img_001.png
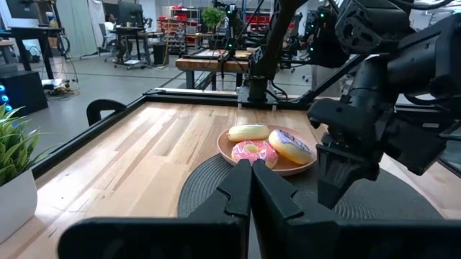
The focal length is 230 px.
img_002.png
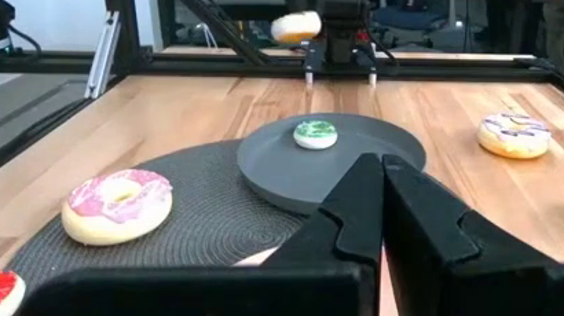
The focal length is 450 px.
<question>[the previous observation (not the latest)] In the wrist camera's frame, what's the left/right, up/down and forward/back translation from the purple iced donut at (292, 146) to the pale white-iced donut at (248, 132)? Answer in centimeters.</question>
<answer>7 centimeters left, 2 centimeters up and 5 centimeters forward</answer>
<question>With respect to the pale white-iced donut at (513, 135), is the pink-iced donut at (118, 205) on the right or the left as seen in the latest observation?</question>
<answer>left</answer>
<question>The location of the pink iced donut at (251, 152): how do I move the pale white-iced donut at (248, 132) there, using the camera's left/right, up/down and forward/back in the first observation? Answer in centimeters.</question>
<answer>0 centimeters right, 3 centimeters down and 5 centimeters back</answer>
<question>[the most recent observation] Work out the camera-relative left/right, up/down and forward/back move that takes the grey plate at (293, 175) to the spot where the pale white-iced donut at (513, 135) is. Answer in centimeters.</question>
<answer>24 centimeters right, 3 centimeters up and 6 centimeters forward</answer>
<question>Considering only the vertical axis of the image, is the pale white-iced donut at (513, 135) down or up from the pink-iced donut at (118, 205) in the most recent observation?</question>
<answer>up</answer>
